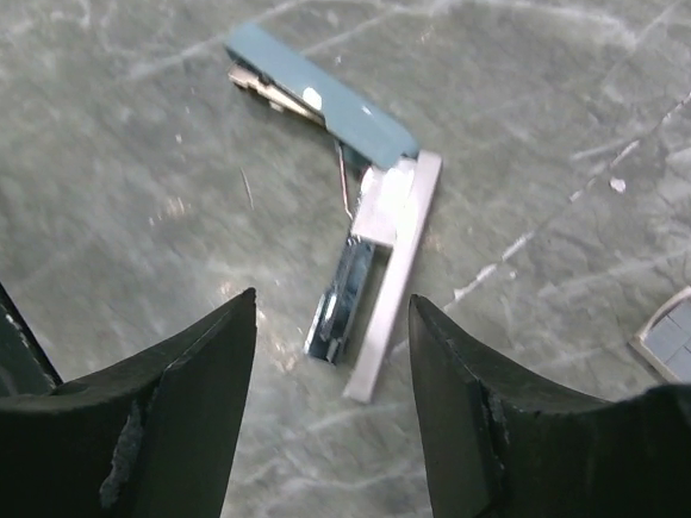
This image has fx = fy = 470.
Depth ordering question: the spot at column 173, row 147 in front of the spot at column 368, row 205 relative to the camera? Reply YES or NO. NO
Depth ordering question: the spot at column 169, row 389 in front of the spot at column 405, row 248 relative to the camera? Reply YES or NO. YES
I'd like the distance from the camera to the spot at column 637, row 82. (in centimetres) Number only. 20.9
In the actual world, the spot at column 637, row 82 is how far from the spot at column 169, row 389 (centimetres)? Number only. 23.1
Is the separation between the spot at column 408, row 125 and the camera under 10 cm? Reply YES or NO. NO
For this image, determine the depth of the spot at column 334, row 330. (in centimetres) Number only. 20.1
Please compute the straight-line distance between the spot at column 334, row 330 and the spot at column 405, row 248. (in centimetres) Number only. 4.8
